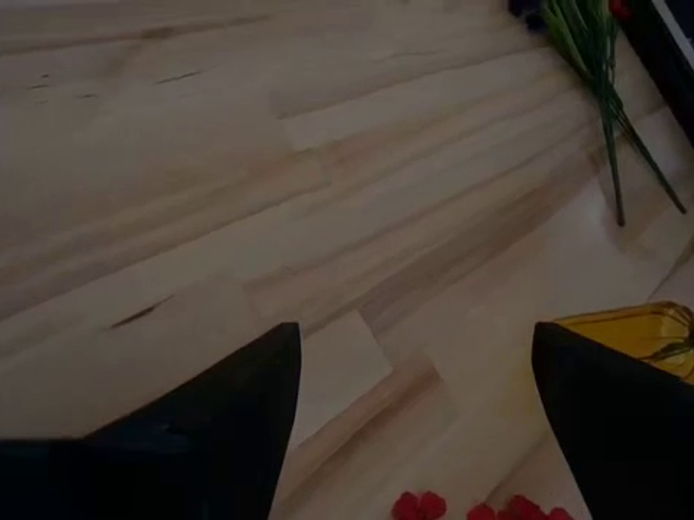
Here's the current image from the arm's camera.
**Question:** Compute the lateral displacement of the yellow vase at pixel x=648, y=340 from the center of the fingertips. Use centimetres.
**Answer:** right: 14.7 cm

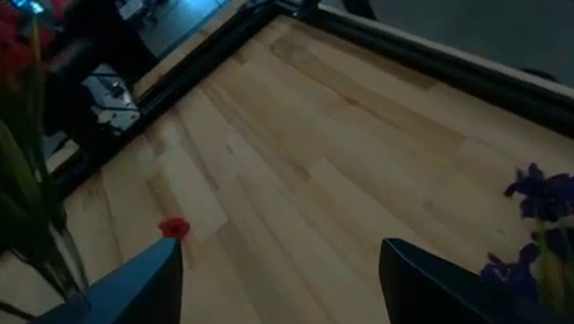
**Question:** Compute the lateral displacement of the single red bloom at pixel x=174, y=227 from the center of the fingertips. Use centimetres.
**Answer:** left: 9.1 cm

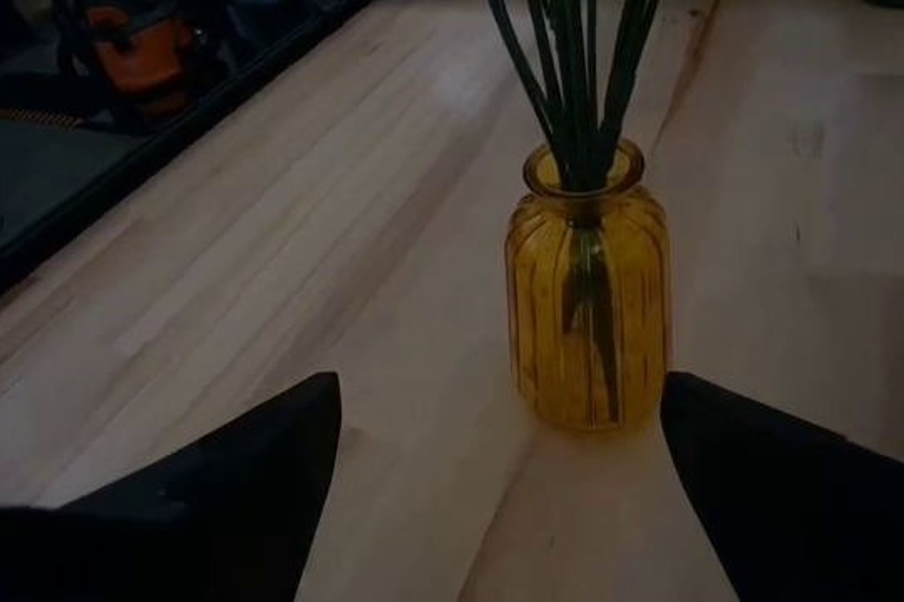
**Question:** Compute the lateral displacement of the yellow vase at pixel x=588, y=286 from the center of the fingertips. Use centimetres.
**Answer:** right: 3.4 cm

